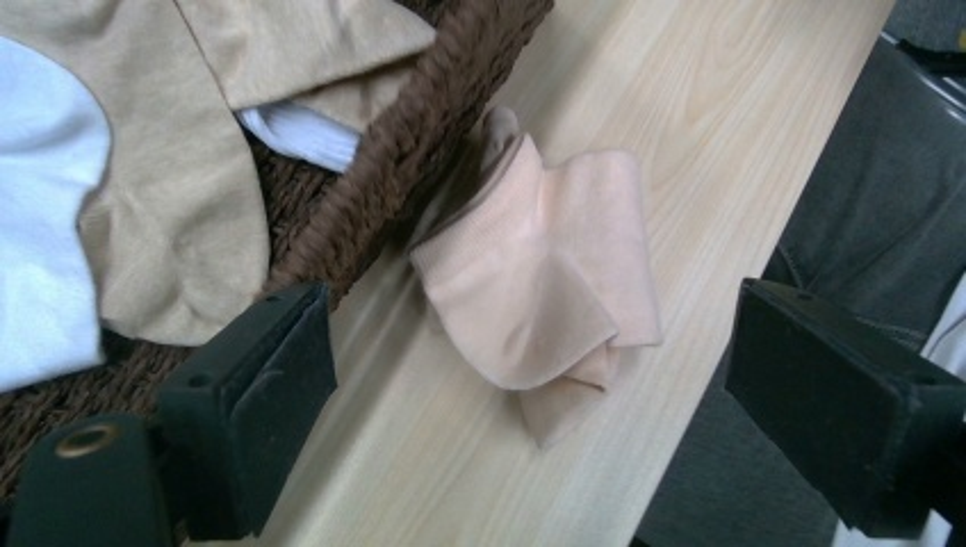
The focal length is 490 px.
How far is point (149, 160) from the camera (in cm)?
18.7
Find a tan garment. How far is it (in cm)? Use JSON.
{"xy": [172, 206], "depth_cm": 18.7}
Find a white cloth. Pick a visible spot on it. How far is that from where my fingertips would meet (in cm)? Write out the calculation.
Where the fingertips would meet: at (528, 302), depth ≈ 11.2 cm
White cloth: at (46, 206), depth ≈ 17.3 cm
Ahead = object depth - fingertip depth = 17.3 - 11.2 = 6.1 cm
Right of the fingertips ≈ -16.4 cm
Down from the fingertips ≈ -3.0 cm
Total distance = √(ahead² + right² + down²) = √(6.1² + (-16.4)² + (-3.0)²) = 17.8 cm
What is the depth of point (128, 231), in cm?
18.1
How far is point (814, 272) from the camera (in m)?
0.370
